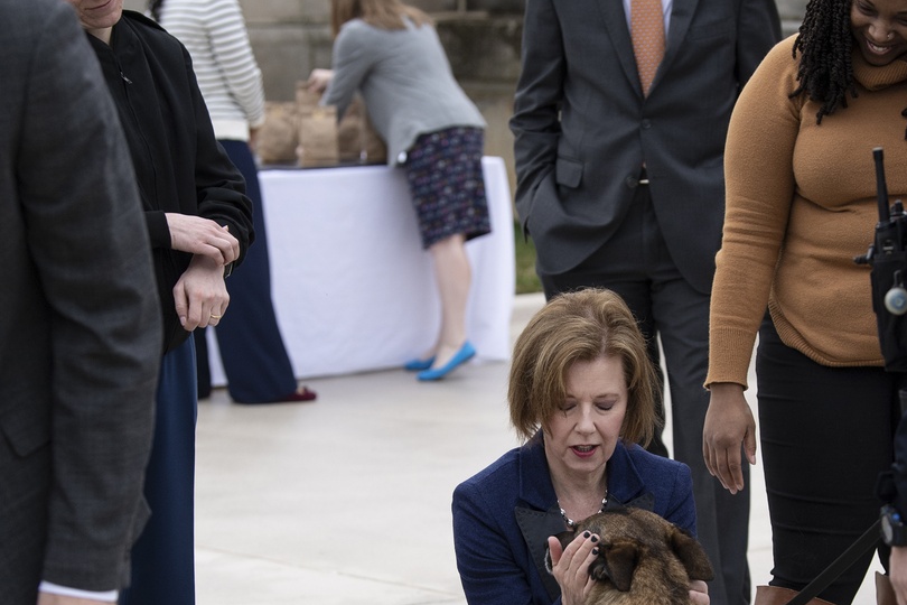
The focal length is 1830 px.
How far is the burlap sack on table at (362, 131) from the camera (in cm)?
985.9
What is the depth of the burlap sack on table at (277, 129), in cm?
986.7
